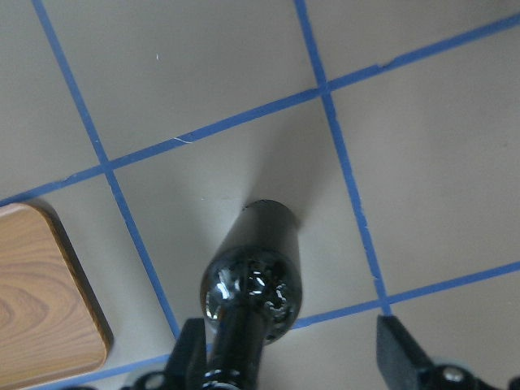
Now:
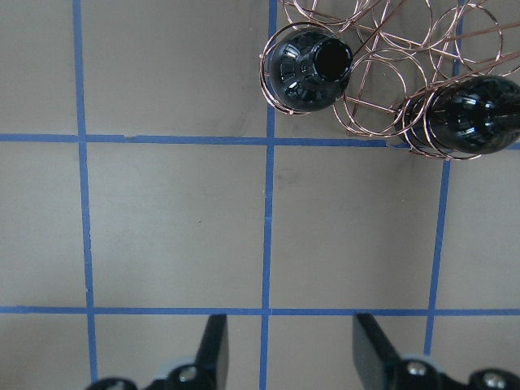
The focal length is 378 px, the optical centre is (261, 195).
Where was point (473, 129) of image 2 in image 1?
out of view
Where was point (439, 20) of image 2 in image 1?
out of view
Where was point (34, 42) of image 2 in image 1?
out of view
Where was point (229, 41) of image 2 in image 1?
out of view
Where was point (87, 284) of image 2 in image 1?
[375, 271]
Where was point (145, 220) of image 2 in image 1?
[432, 167]
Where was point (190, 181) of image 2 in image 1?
[482, 94]
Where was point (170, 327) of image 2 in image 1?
[494, 294]
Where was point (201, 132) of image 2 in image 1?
[482, 21]
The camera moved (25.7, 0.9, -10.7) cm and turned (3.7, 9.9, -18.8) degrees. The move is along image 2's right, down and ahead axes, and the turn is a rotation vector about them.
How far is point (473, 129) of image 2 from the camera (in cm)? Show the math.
Match in image 1: out of view, so can't triangulate
Depth ≈ 33.0 cm
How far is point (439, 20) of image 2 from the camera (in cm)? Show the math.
Match in image 1: out of view, so can't triangulate
Depth ≈ 47.3 cm
